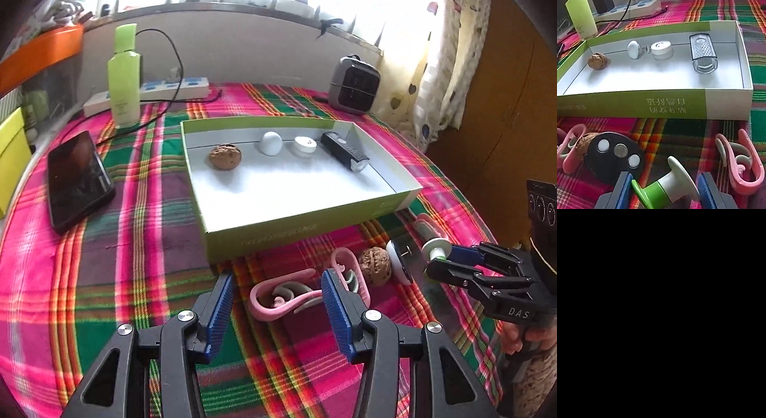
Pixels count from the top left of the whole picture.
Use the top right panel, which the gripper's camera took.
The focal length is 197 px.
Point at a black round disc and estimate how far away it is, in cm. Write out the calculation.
Location: (613, 158)
Edges: (586, 149), (642, 169)
Size in pixels = sqrt((642 - 586)^2 + (169 - 149)^2) = 59 px
Actual size: about 4.5 cm
Depth = focal length * actual size / size in pixels = 197 * 4.5 / 59 = 15.0 cm
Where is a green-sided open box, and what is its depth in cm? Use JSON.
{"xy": [645, 106], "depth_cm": 17.4}
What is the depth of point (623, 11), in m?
0.42
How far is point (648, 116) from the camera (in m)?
0.18
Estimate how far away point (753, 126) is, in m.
0.15
